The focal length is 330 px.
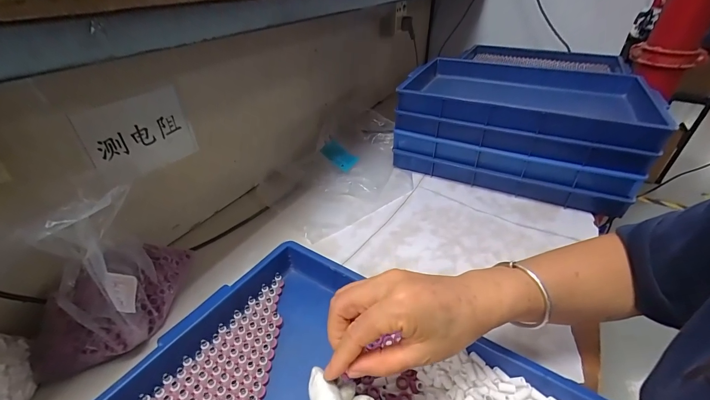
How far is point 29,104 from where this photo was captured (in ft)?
1.105

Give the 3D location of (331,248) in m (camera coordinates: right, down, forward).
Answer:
(-0.036, 0.074, 0.502)

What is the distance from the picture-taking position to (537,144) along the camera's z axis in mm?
546

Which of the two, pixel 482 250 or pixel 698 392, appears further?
pixel 482 250

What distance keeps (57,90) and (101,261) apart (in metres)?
0.199

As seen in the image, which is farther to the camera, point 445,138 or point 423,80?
point 423,80

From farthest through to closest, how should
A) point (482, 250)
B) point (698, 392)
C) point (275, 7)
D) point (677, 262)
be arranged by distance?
point (482, 250) > point (275, 7) > point (677, 262) > point (698, 392)

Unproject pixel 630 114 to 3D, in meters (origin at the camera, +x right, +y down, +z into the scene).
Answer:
(0.574, -0.178, 0.683)

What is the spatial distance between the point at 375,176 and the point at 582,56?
0.830 m

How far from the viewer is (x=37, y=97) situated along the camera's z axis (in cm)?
33.9

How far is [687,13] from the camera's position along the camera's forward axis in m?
0.848

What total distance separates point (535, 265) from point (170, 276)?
0.426 m

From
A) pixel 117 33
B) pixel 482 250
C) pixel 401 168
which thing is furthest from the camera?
pixel 401 168

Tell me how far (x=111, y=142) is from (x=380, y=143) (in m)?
0.515

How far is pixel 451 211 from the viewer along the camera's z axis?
58.0cm

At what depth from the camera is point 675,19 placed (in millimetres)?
858

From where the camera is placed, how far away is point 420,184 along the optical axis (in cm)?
65.6

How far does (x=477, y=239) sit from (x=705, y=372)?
0.328 metres

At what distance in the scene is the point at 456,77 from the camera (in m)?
0.786

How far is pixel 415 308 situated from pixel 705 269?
23.3 centimetres

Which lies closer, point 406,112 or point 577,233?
point 577,233

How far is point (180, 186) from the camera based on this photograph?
0.508 m

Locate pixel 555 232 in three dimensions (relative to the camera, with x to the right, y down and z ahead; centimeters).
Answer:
(32.6, 5.4, 53.4)
